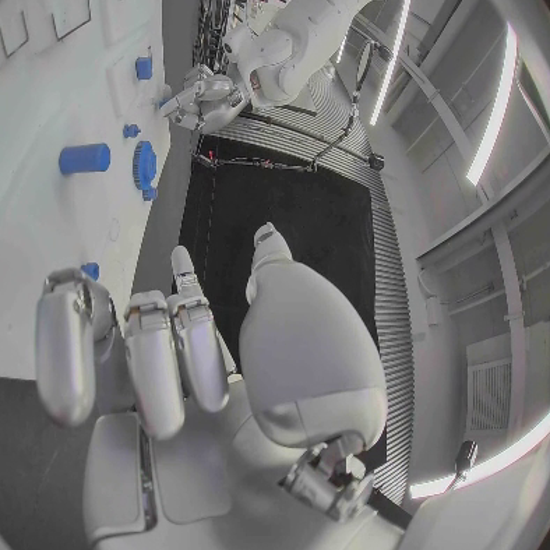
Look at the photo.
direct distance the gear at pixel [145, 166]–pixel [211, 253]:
68.3 cm.
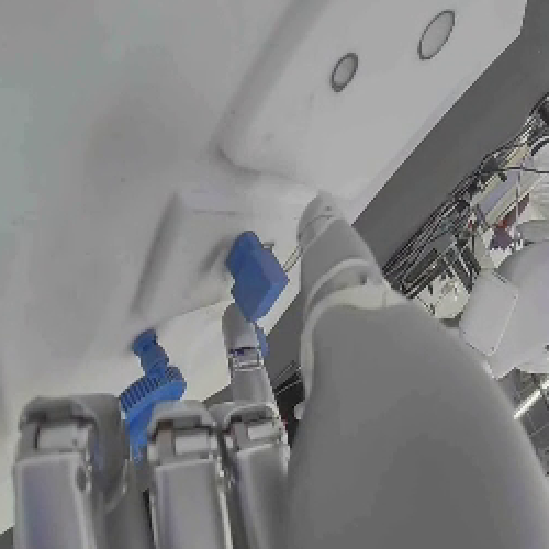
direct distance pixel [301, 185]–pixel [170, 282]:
6.8 cm.
